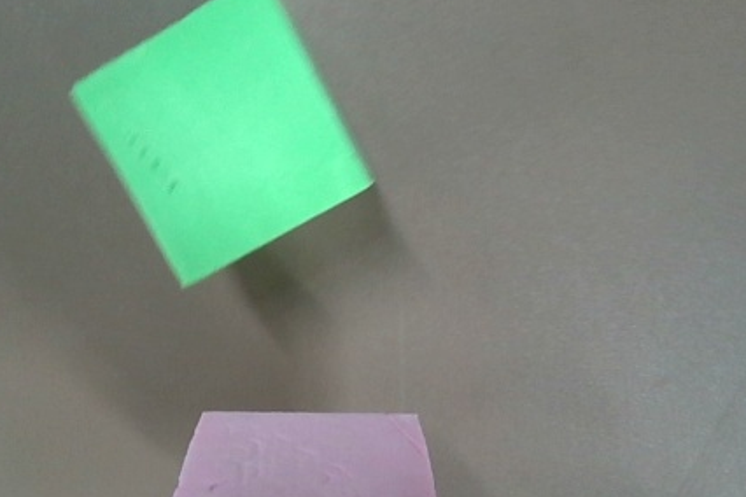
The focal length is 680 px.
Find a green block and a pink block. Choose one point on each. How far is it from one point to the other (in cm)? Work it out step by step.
Green block: pixel (221, 126), depth ≈ 17.9 cm
Pink block: pixel (298, 496), depth ≈ 14.3 cm
Gap across the image ≈ 9.2 cm
Depth gap = 17.9 - 14.3 = 3.6 cm
Straight-line distance = sqrt(gap across the image^2 + depth gap^2) = sqrt(9.2^2 + 3.6^2) = 9.9 cm
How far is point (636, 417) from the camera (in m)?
0.25
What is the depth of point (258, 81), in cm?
17.6
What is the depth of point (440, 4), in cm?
22.4
